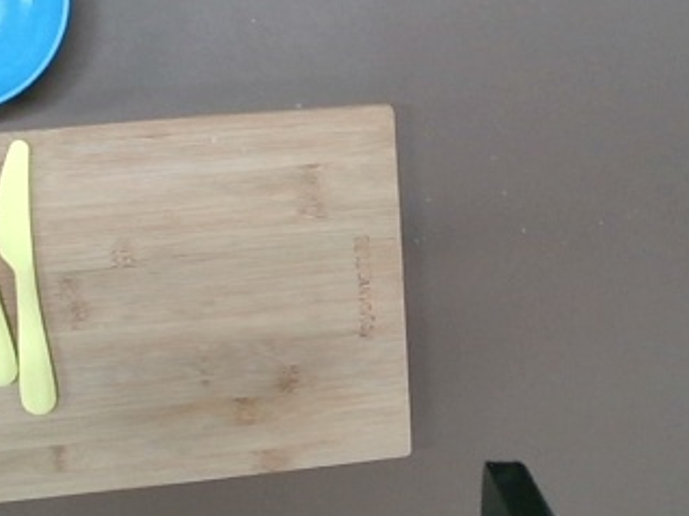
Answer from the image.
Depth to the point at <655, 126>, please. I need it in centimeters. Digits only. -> 58.0
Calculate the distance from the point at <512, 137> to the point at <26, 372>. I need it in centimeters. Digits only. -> 34.9
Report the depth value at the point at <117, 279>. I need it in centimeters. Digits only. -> 52.4
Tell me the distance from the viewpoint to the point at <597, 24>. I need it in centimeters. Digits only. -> 55.8
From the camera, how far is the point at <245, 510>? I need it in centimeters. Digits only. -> 58.5
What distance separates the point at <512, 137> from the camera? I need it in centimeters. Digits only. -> 56.4
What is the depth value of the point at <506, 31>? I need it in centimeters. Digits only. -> 54.8
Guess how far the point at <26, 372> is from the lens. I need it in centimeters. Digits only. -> 52.1
